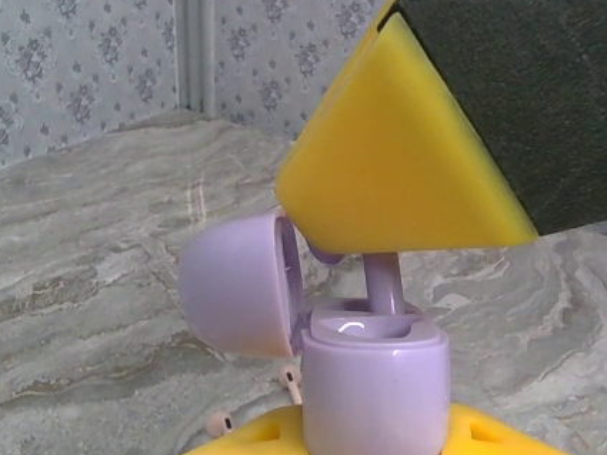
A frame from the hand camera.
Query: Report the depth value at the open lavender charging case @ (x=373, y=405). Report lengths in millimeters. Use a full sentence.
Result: By my estimate, the open lavender charging case @ (x=373, y=405) is 67 mm from the camera.
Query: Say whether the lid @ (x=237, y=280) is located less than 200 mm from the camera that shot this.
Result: yes
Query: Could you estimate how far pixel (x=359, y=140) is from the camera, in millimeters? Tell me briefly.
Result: Pixel (x=359, y=140) appears at a camera distance of 79 mm.
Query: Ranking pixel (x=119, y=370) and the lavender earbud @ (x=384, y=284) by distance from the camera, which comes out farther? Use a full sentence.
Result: Comparing the lavender earbud @ (x=384, y=284) and pixel (x=119, y=370), the more distant object is pixel (x=119, y=370).
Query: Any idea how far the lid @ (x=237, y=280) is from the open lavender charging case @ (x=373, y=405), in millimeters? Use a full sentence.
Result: The distance of the lid @ (x=237, y=280) from the open lavender charging case @ (x=373, y=405) is about 24 mm.
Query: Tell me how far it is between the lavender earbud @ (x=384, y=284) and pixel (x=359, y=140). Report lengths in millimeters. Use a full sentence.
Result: In the real scene, the lavender earbud @ (x=384, y=284) and pixel (x=359, y=140) are separated by 25 mm, point to point.
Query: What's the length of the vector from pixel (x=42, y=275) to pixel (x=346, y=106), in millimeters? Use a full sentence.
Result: Measured in 3D, the distance from pixel (x=42, y=275) to pixel (x=346, y=106) is 465 mm.
